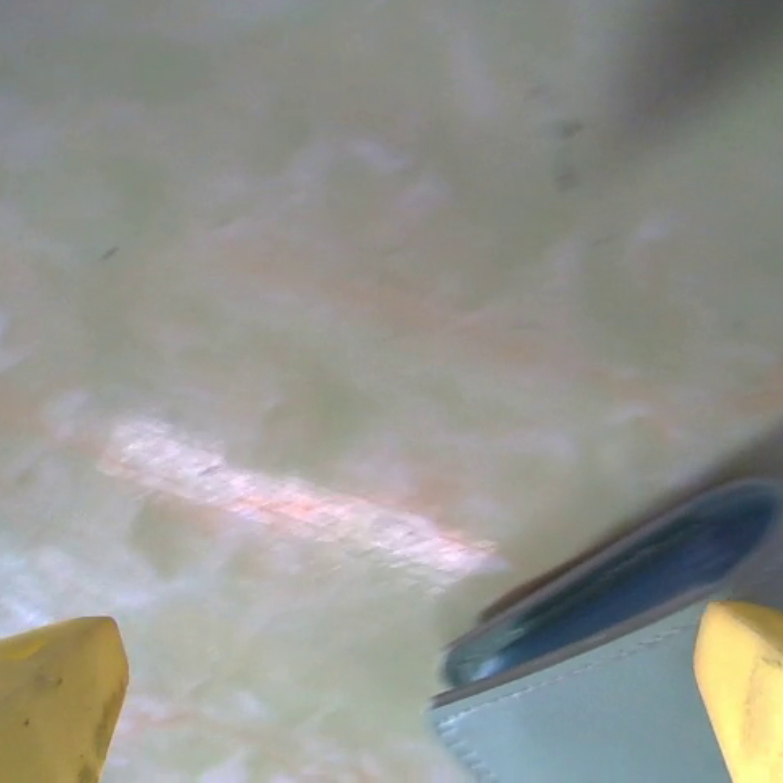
the on-screen vertical direction for getting the holder at (606, 703) to the dark blue strip at (638, 571) is up
Best lateral move for the gripper to line up with the dark blue strip at (638, 571): right.
Increasing the gripper's distance from the holder at (606, 703) requires a lateral move to the left.
